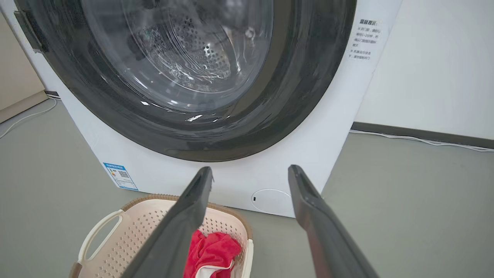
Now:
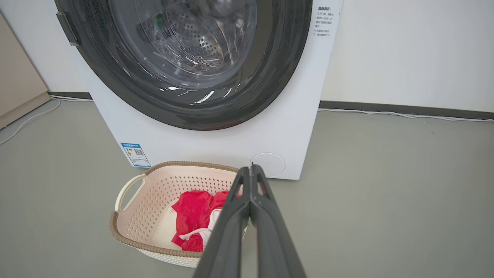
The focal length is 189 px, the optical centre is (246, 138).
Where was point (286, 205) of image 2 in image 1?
[293, 252]
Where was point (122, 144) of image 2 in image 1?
[104, 164]
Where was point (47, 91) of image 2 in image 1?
[44, 90]
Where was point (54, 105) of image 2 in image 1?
[50, 105]
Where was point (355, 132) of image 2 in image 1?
[374, 160]
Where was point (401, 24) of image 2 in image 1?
[435, 42]
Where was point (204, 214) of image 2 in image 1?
[191, 265]
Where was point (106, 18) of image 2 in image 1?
[78, 18]
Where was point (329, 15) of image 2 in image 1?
[374, 32]
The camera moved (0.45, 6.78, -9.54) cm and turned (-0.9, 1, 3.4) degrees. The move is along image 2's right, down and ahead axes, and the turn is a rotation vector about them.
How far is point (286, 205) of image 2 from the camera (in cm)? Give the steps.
Match in image 1: (293, 252)
Lens distortion: small
With the camera's turn undone = (293, 252) rotated by (0.9, -1, -3.4) degrees = (296, 245)
Parallax in y = 245 − 205 = 40 px
Pixels from centre = 245 − 138 = 107 px
Depth = (focal length × move down − pixels from centre × move ahead) ÷ parallax = (189 × 6.78 − 107 × (-9.54)) ÷ 40 = (1281.42 − (-1020.78)) ÷ 40 = 2302.2 ÷ 40 = 57.6 cm
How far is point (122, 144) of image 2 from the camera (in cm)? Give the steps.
Match in image 1: (104, 164)
Lens distortion: small
With the camera's turn undone = (104, 164) rotated by (0.9, -1, -3.4) degrees = (101, 170)
Parallax in y = 170 − 144 = 26 px
Pixels from centre = 170 − 138 = 32 px
Depth = (focal length × move down − pixels from centre × move ahead) ÷ parallax = (189 × 6.78 − 32 × (-9.54)) ÷ 26 = (1281.42 − (-305.28)) ÷ 26 = 1586.7 ÷ 26 = 61.0 cm
